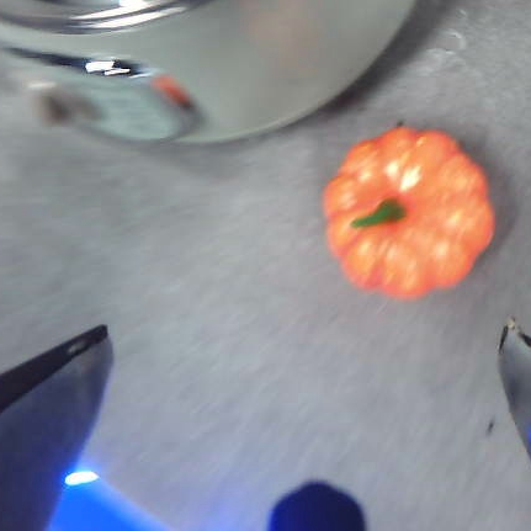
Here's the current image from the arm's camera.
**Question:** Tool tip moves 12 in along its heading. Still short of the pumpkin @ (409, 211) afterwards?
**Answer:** No

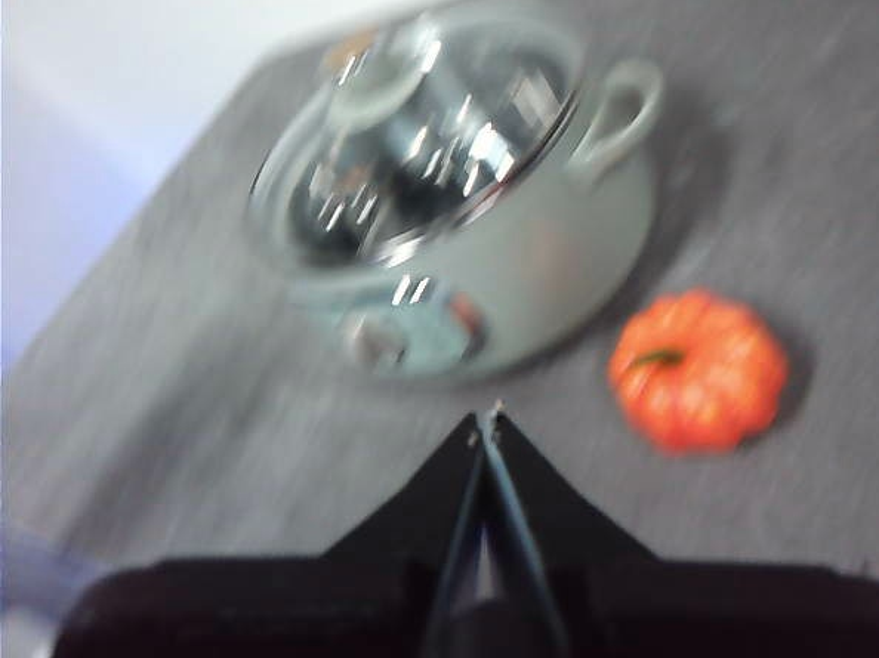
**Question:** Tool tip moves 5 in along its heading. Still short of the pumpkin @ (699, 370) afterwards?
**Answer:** Yes

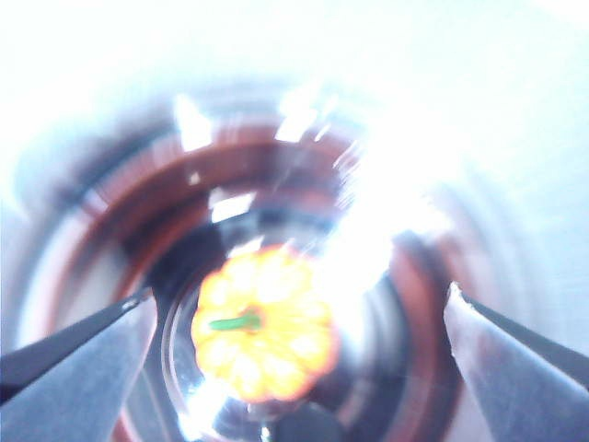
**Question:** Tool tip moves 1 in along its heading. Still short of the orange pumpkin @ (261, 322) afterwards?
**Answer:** Yes

